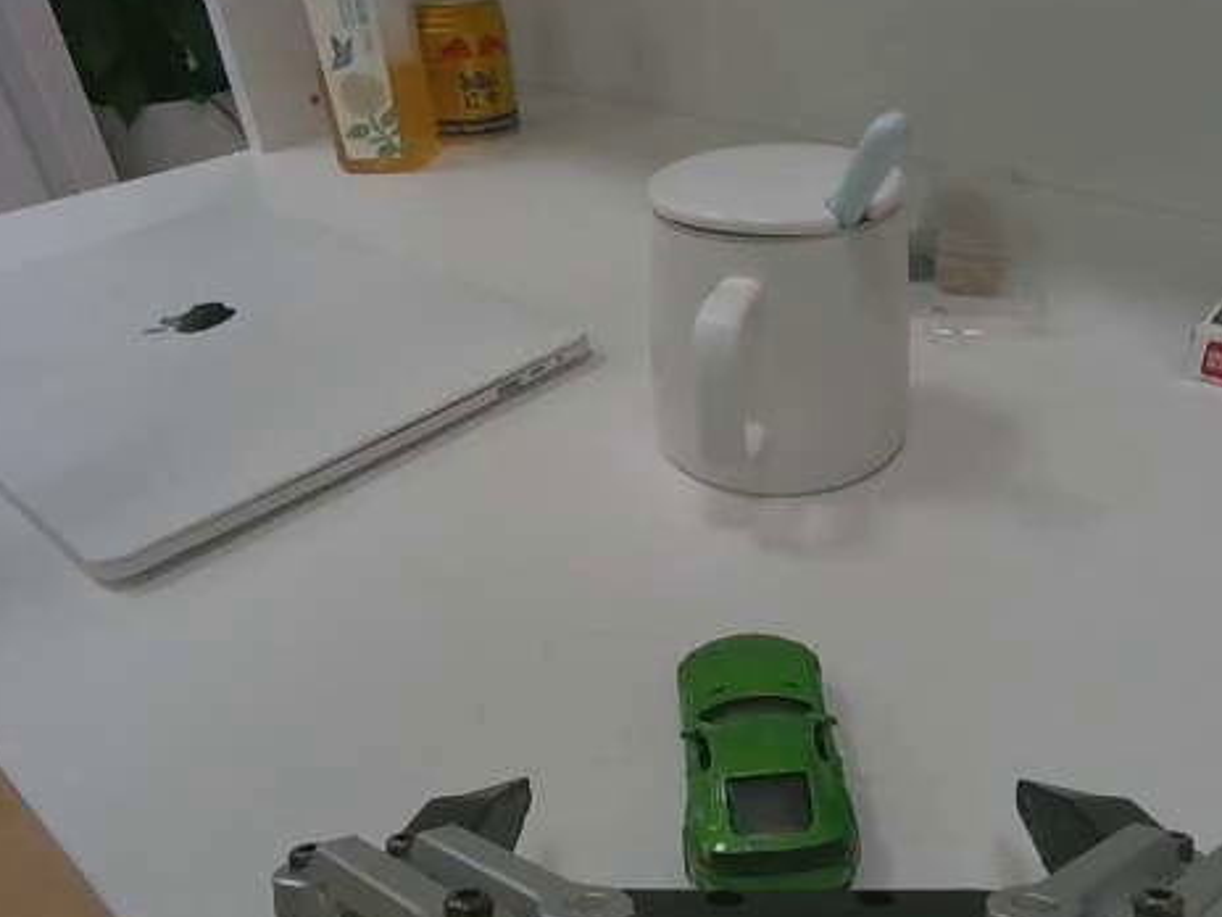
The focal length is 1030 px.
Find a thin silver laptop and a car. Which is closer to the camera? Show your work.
Thin silver laptop: pixel (206, 372), depth ≈ 42.6 cm
Car: pixel (762, 757), depth ≈ 23.3 cm
Depths: 23.3 < 42.6
Closer to the camera: car
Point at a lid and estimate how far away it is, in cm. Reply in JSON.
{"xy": [751, 185], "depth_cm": 32.5}
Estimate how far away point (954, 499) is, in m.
0.352
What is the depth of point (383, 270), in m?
0.509
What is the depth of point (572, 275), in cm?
52.6
